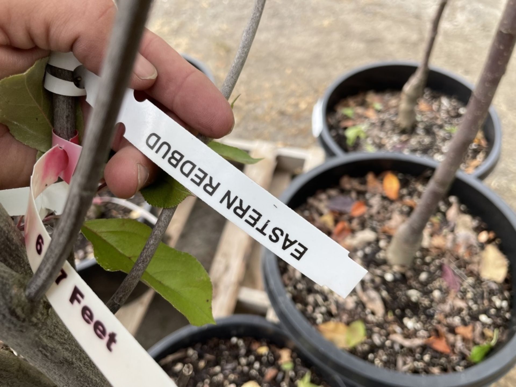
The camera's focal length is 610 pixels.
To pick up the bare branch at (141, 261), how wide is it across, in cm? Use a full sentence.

The width of the bare branch at (141, 261) is 0.7 centimeters.

